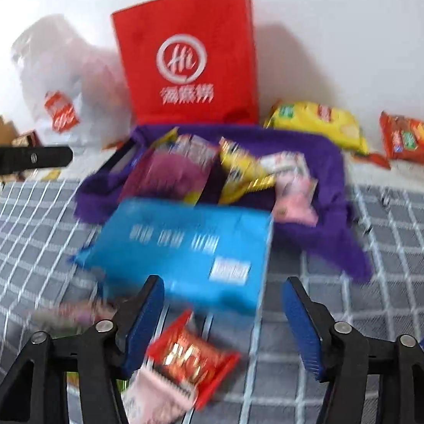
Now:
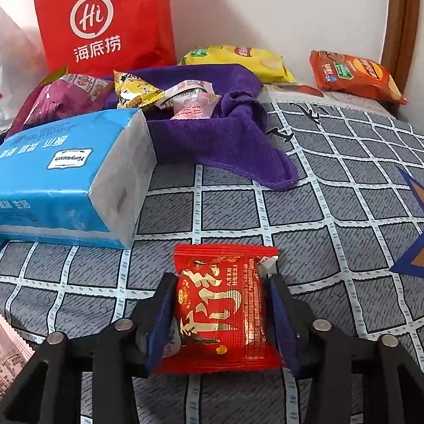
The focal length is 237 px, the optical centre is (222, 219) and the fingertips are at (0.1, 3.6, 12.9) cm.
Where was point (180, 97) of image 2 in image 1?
[281, 177]
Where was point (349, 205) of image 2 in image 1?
[402, 295]
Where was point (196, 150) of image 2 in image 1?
[303, 245]
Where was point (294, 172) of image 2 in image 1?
[370, 269]
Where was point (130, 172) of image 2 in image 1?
[265, 271]
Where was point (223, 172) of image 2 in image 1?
[321, 263]
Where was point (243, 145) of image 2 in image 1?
[339, 248]
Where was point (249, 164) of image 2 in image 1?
[340, 261]
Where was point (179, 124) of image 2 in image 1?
[296, 229]
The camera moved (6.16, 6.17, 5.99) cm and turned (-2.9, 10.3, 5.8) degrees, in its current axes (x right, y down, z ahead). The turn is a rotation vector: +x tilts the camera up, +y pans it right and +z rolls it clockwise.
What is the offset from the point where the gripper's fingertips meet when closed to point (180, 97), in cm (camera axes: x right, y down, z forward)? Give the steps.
Match in image 1: (281, 177)
Lens distortion: too large to triangulate
Depth by eye ≈ 23.0 cm
Right of the camera ≈ -4.6 cm
Down from the camera ≈ -13.2 cm
Offset = (right, down, depth) - fingertips = (-4.6, -13.2, 23.0) - (0.1, 3.6, 12.9) = (-4.7, -16.8, 10.1) cm
Is that point where the fingertips would close? no
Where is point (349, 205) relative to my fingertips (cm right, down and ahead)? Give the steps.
Match in image 1: (402, 295)
Lens distortion: too large to triangulate
Depth by eye ≈ 15.4 cm
Right of the camera ≈ 9.1 cm
Down from the camera ≈ -1.0 cm
Offset = (right, down, depth) - fingertips = (9.1, -1.0, 15.4) - (0.1, 3.6, 12.9) = (9.0, -4.6, 2.5) cm
Is that point where the fingertips would close? no
